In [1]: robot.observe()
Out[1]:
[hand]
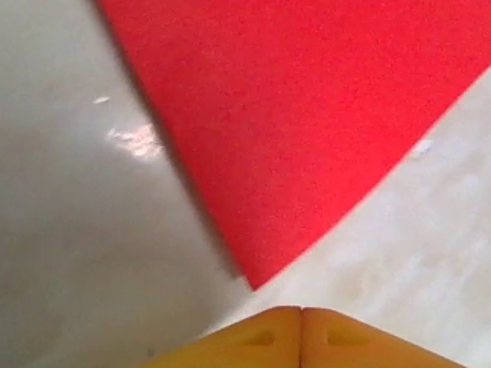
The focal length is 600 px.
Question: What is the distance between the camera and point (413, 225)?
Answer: Looks like 0.130 m.

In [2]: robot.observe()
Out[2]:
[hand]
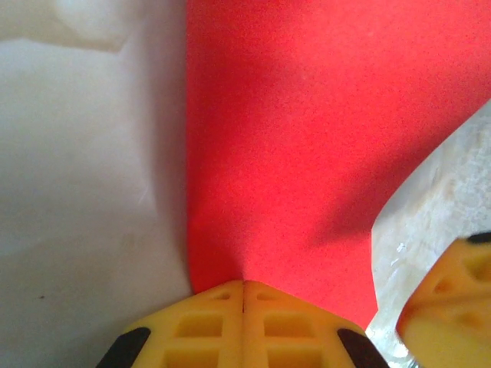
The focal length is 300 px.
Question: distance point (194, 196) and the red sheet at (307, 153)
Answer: Around 0.045 m.

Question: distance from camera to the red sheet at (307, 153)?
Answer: It's about 0.102 m away.

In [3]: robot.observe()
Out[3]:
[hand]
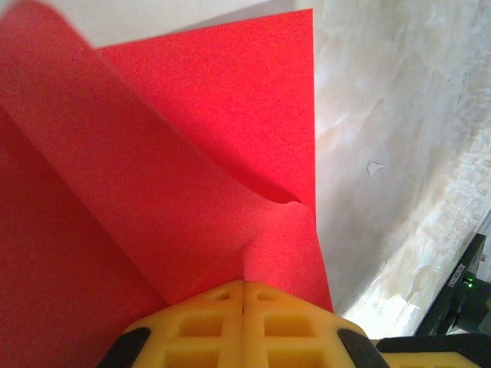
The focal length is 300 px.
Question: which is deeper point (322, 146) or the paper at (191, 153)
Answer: Point (322, 146), I'd say.

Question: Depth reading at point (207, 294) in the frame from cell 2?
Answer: 0.080 m or so.

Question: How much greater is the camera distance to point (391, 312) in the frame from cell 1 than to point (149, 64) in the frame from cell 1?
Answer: Estimated 0.051 m.

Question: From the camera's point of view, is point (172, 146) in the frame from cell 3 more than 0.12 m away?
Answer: No.

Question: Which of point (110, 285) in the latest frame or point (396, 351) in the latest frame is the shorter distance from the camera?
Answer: Point (110, 285) in the latest frame is closest.

